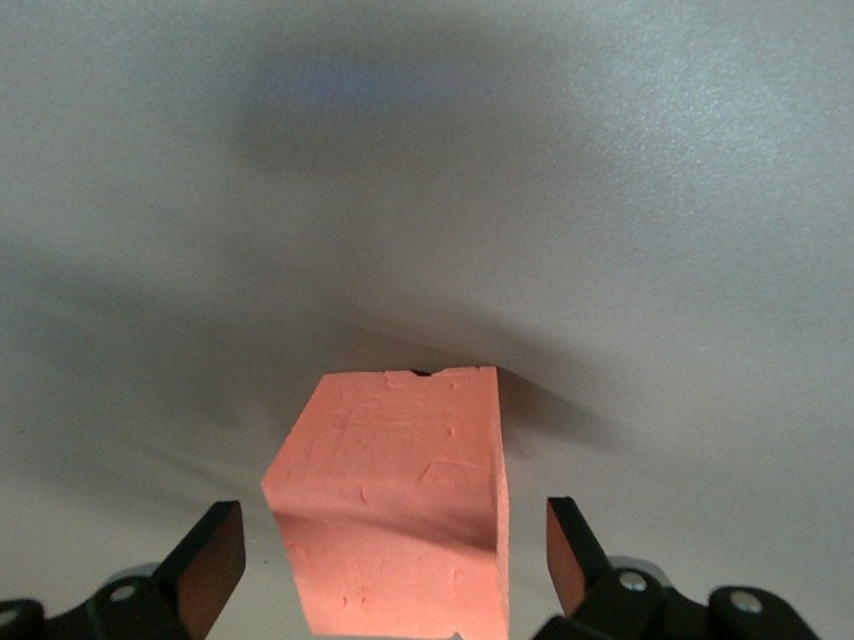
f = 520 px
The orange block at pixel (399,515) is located 4.1 cm from the end effector's fingertips.
